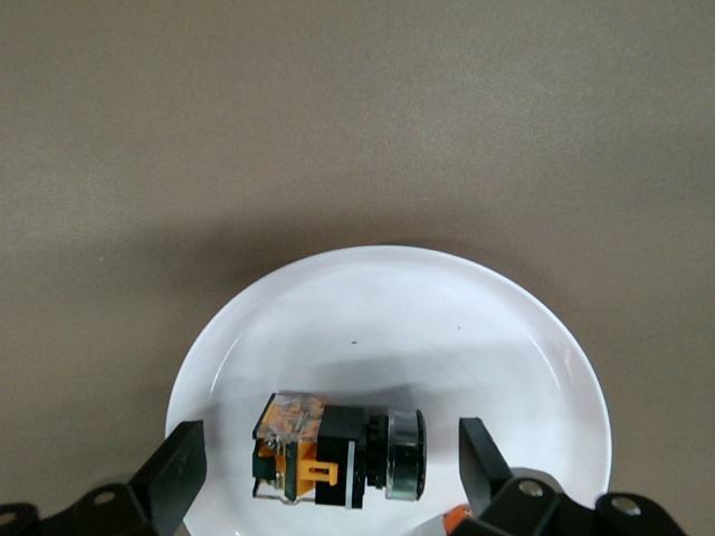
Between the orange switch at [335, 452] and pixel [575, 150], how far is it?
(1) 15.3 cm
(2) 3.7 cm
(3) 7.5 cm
(1)
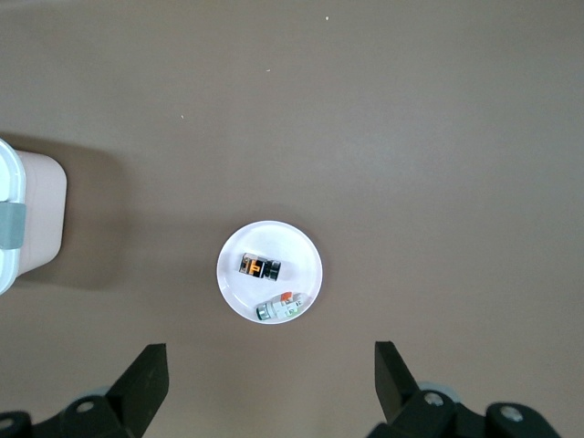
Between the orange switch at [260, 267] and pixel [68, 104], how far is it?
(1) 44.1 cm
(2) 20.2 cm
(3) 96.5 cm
(1)
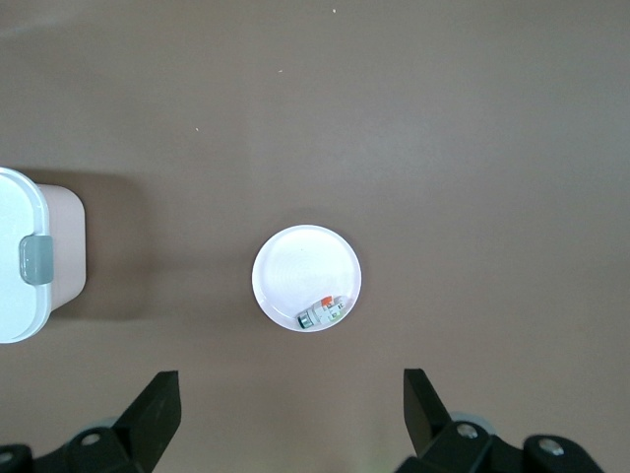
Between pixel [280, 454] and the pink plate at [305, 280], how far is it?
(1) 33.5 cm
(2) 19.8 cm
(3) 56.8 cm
(1)
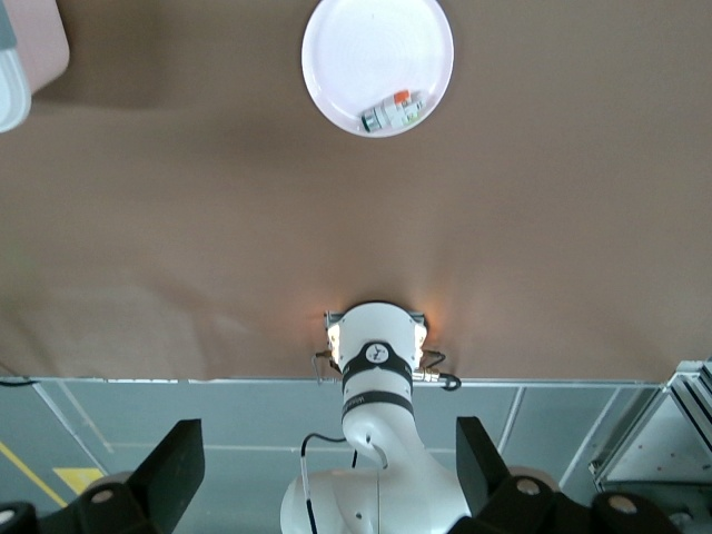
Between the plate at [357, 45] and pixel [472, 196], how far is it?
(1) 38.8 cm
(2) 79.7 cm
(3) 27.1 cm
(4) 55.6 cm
(3)
